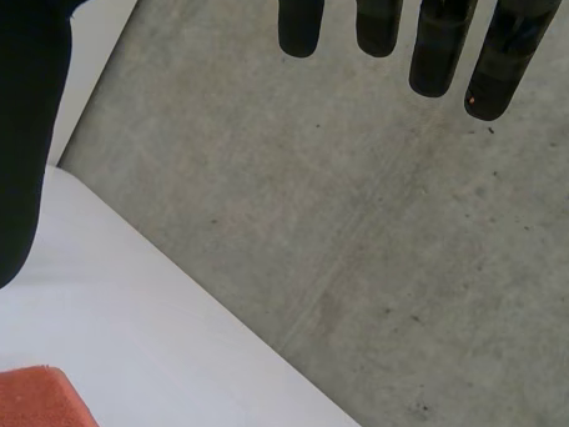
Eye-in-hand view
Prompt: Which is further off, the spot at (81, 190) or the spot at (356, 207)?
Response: The spot at (81, 190).

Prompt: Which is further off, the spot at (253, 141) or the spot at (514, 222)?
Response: The spot at (253, 141).

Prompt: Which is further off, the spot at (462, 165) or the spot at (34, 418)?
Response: The spot at (462, 165).

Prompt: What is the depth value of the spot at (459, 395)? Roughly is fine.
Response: Roughly 63 centimeters.

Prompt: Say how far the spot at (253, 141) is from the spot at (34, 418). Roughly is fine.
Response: Roughly 54 centimeters.

